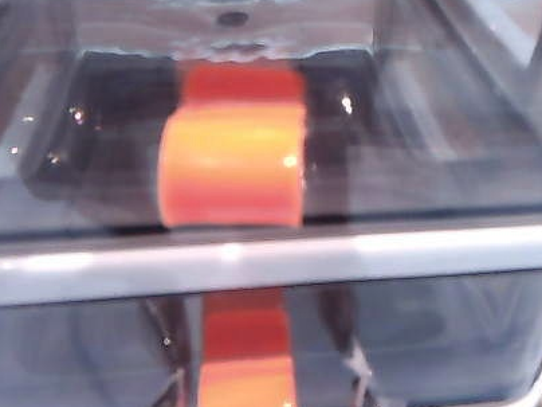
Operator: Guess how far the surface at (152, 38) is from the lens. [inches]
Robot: 3.1 in.
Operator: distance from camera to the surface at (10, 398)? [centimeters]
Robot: 11.7 cm.
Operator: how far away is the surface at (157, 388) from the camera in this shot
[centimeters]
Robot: 11.9 cm.
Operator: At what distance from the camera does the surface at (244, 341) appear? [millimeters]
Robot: 106 mm.
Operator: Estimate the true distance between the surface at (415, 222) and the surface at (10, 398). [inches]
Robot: 3.1 in.
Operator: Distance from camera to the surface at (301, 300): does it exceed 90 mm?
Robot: Yes.
